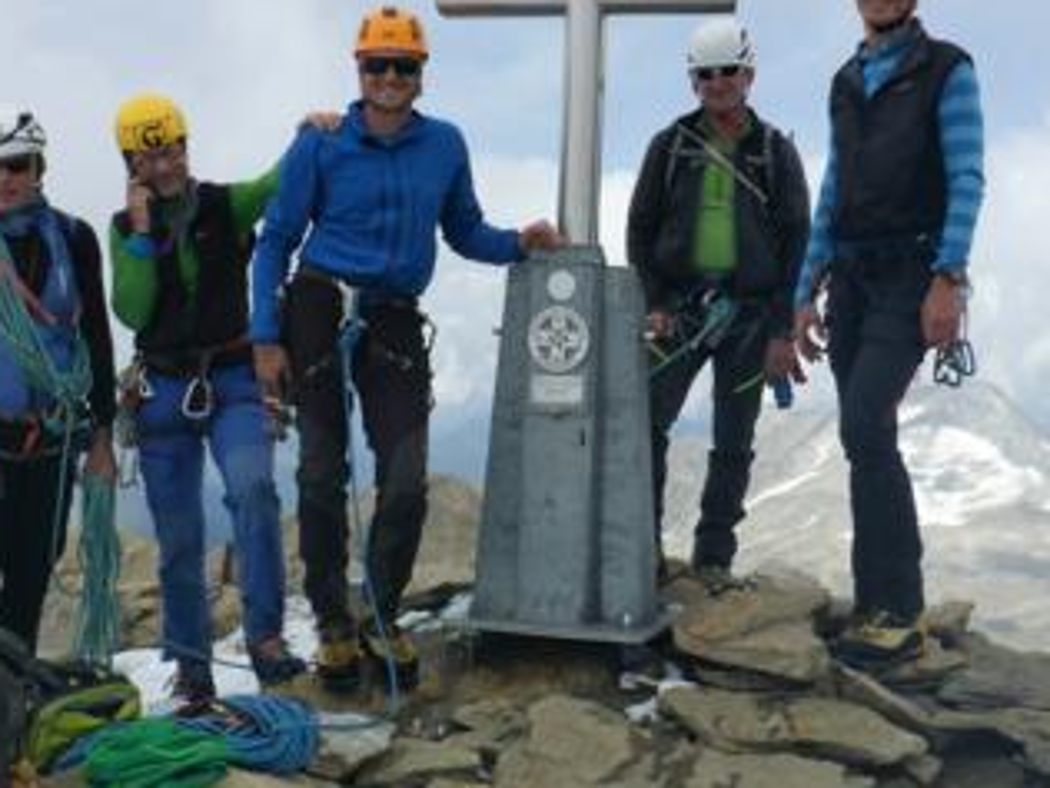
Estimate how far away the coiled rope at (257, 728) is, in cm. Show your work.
Opposite edges: (174, 717), (321, 732)
Physical span ~ 35.8 cm
Span in pixels = sqrt((321 - 174)**2 + (732 - 717)**2) = 148 px
Focal length ~ 1580 px
Distance from the camera = focal length * physical span / span in pixels = 1580 * 35.8 / 148 = 382.2 cm
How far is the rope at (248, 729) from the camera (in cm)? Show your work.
Opposite edges: (178, 722), (320, 722)
Physical span ~ 34.3 cm
Span in pixels = 320 - 178 = 142 px
Distance from the camera = focal length * physical span / span in pixels = 1580 * 34.3 / 142 = 381.6 cm
